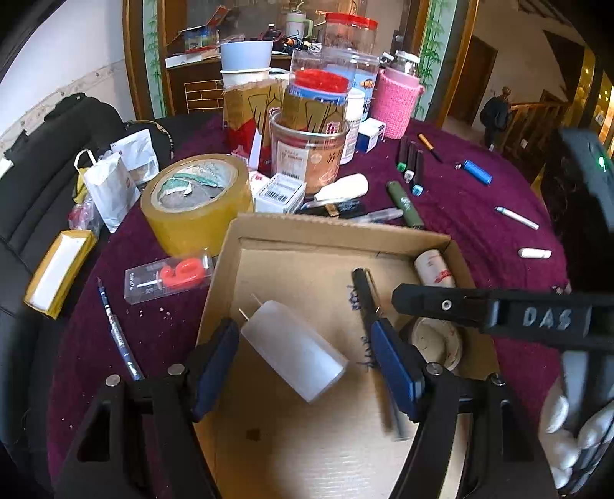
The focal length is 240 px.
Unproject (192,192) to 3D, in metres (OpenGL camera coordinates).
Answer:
(-0.117, 0.068, -0.218)

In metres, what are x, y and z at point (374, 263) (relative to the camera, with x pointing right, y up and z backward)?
(0.064, -0.005, -0.213)

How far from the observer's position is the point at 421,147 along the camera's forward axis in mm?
409

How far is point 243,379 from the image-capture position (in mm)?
144

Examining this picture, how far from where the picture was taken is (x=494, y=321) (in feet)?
0.234

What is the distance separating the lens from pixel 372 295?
0.595 ft

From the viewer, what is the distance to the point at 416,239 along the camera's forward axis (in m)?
0.199

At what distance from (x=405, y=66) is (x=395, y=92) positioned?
0.192 ft

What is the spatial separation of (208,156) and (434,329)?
0.276 metres

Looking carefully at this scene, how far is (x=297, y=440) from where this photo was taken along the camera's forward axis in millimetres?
121

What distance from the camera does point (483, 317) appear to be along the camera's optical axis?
77 mm

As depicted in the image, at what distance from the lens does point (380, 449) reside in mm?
117

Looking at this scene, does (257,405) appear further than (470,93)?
No

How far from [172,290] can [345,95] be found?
239 mm

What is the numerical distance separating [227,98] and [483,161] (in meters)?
0.613

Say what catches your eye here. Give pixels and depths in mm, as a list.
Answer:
- maroon-covered table (480,215): 295 mm
- open cardboard box (338,227): 192 mm

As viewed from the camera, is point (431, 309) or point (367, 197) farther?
point (367, 197)
